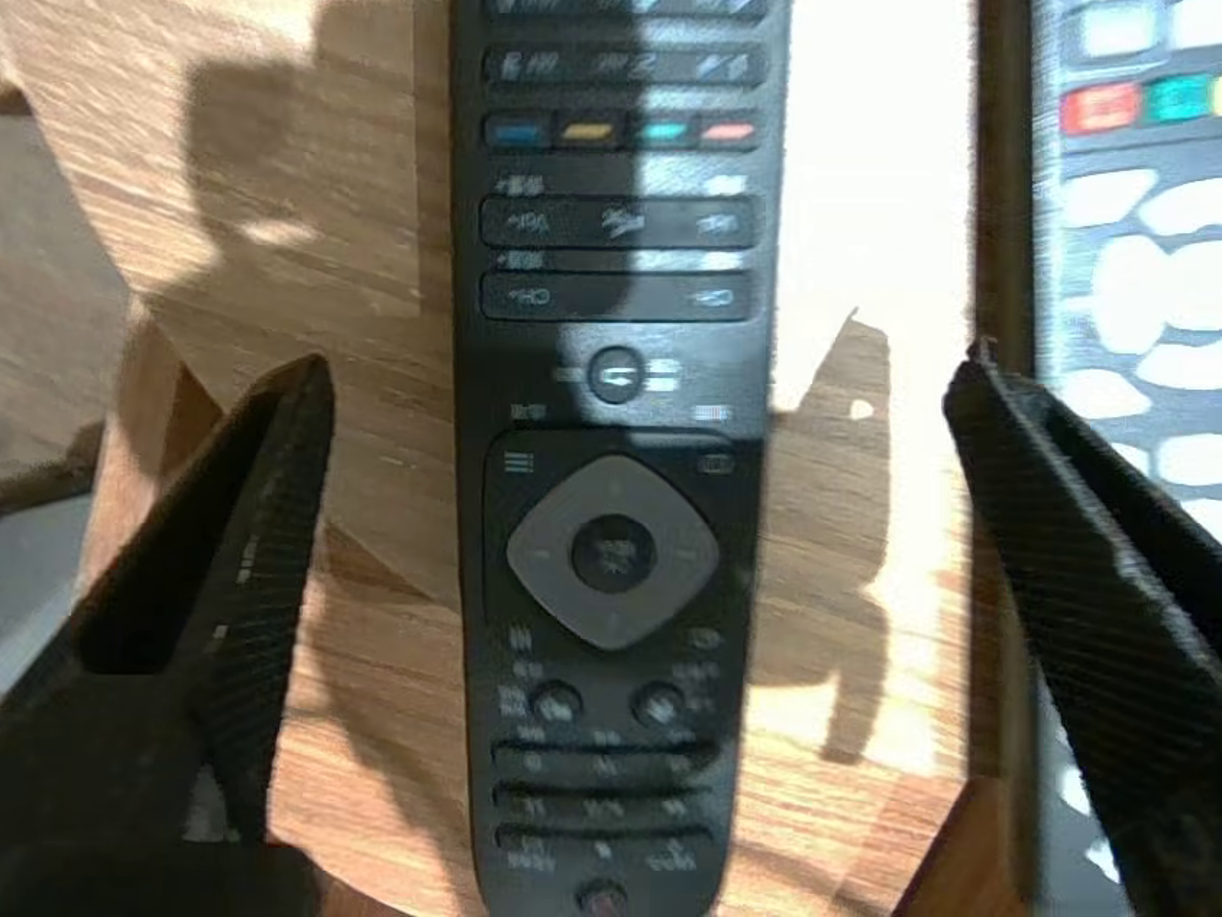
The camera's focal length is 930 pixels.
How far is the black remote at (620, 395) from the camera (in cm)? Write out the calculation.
True size ≈ 4.5 cm
Endpoints: (455, 395), (770, 395)
Size in pixels = 770 − 455 = 315 px
Depth = focal length × true size ÷ size in pixels = 930 × 4.5 ÷ 315 = 13.3 cm
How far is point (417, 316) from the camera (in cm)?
16.4
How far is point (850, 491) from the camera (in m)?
0.174
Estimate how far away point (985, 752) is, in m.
0.185
